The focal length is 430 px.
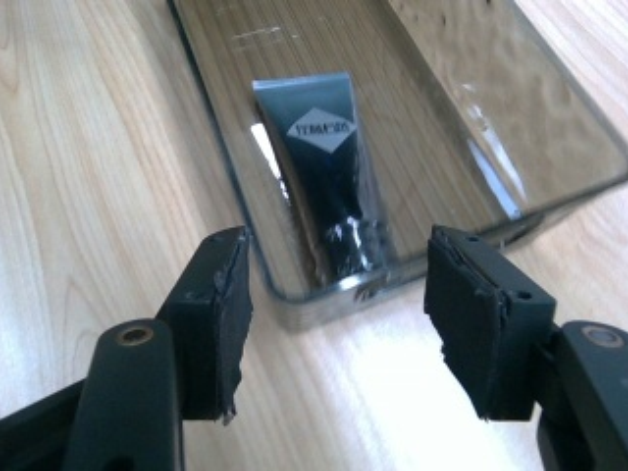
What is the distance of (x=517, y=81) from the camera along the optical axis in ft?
0.714

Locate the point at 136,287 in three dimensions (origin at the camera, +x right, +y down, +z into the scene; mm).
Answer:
(-94, 28, 223)

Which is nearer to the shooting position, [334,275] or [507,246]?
[334,275]

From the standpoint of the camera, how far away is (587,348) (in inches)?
2.53

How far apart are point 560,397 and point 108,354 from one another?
69mm

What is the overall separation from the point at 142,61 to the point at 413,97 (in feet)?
0.589

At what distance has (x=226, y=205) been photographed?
242 millimetres

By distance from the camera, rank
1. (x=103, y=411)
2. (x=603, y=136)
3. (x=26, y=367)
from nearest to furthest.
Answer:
(x=103, y=411) < (x=603, y=136) < (x=26, y=367)

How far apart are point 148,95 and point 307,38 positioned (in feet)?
0.370

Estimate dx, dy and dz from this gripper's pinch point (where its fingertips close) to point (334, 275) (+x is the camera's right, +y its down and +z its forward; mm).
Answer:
(4, 13, 91)

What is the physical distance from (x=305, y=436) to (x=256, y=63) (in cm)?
22.5

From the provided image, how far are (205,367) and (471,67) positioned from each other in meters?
0.240

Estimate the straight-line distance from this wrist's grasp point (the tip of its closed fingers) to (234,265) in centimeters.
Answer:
3.5

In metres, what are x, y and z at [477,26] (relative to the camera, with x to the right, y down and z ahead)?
(0.089, -0.113, 0.233)

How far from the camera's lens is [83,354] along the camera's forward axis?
8.25 inches

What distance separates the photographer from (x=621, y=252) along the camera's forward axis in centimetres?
24.0

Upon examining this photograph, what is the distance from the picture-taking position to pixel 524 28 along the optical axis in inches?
7.99

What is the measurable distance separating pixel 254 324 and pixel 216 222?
0.061 meters

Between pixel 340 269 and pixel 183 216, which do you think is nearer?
pixel 340 269

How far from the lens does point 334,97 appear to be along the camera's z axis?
0.826 ft

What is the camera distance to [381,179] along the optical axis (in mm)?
251

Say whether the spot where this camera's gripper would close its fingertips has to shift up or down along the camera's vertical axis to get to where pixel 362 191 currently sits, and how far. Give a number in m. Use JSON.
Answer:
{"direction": "up", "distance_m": 0.029}

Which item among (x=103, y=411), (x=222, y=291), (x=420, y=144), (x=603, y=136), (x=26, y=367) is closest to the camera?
(x=103, y=411)

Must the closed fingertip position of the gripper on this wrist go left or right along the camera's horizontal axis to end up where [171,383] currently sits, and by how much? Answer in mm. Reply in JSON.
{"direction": "left", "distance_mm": 25}

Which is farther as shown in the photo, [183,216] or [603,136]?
[183,216]

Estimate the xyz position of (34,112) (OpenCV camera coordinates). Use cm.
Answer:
(-17.7, -7.8, 26.2)

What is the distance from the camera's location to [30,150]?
0.827ft
